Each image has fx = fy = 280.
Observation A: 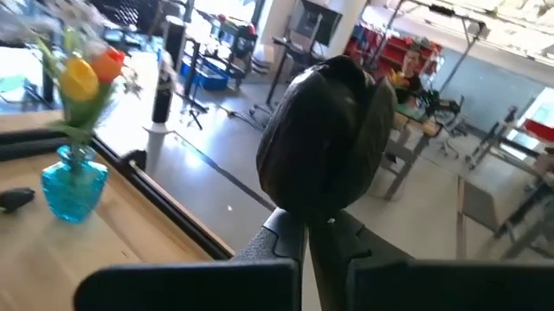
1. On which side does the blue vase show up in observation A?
left
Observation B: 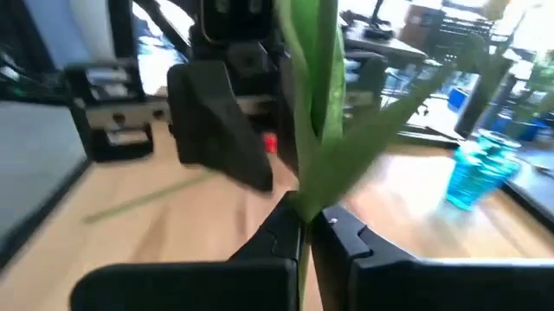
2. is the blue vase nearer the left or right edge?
right
